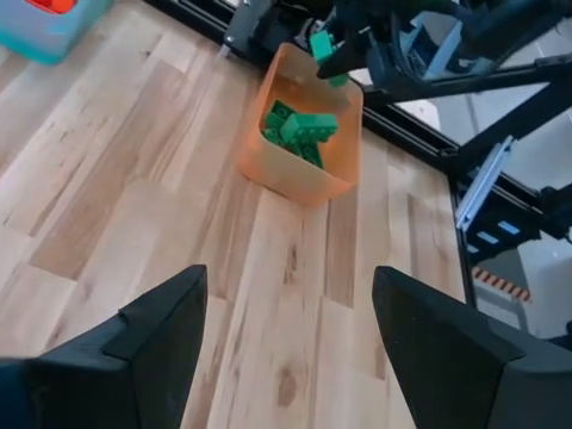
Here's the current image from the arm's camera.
The camera is separated from the spot at pixel (227, 176) by 16.7 inches.
Measured from the camera, the spot at pixel (343, 42) is 19.3 inches away.
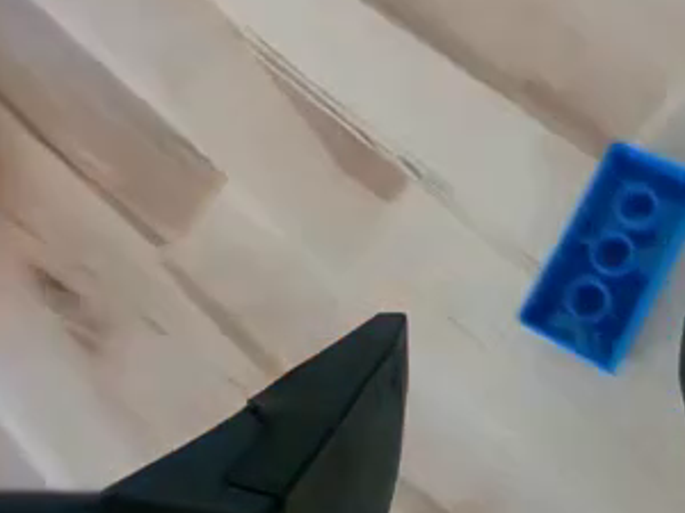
The camera is separated from the spot at pixel (147, 425) by 11.8 inches.
Measured from the camera, the spot at pixel (126, 135) is 13.2 inches away.
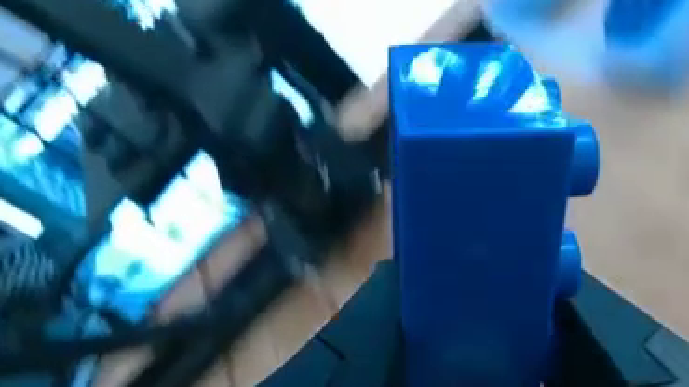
The camera is separated from the spot at pixel (660, 343) by 2.7 inches.
Measured from the camera, the spot at pixel (317, 274) is 22.6 inches away.
